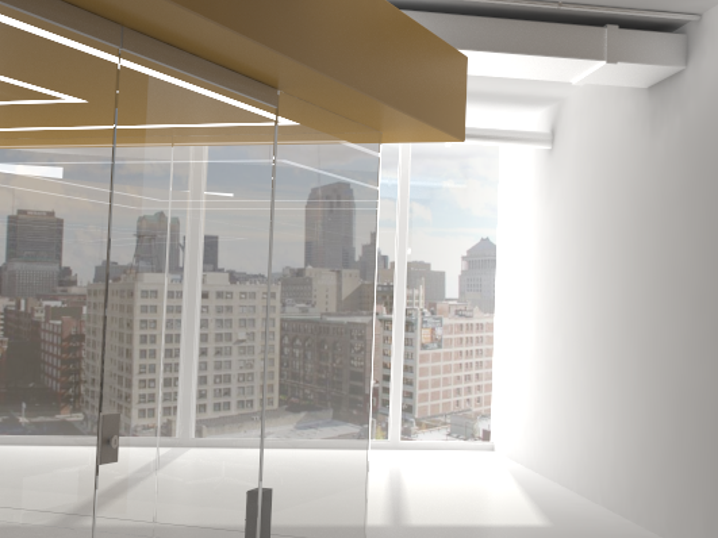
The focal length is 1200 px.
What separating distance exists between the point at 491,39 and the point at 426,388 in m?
7.74

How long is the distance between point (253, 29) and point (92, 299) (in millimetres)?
1646

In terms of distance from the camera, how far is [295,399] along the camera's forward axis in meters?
8.06

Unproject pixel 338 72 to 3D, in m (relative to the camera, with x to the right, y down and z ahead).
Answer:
(-0.12, -1.21, 7.39)

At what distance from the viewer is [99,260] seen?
19.9ft

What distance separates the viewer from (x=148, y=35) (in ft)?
21.0

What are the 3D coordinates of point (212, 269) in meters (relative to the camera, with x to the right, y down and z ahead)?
(-0.84, 0.00, 7.07)

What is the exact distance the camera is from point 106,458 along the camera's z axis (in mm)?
6146

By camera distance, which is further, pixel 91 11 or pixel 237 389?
pixel 237 389

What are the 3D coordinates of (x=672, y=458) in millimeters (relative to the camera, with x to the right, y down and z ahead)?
(2705, 1641, 10201)

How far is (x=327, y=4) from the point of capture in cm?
723

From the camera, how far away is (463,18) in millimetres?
10001

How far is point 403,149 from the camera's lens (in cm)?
1689

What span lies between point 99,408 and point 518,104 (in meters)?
9.49

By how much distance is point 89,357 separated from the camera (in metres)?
6.02

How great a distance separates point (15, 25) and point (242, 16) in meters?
1.26

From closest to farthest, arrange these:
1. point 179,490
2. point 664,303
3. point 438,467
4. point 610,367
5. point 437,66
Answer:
1. point 179,490
2. point 437,66
3. point 664,303
4. point 610,367
5. point 438,467

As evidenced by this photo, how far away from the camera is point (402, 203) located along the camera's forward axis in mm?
16855

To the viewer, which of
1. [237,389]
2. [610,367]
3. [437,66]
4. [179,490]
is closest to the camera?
[179,490]

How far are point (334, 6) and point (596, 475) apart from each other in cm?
671

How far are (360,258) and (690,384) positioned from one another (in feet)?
10.1

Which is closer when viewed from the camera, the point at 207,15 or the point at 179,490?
the point at 207,15

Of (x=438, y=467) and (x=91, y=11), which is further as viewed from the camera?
(x=438, y=467)
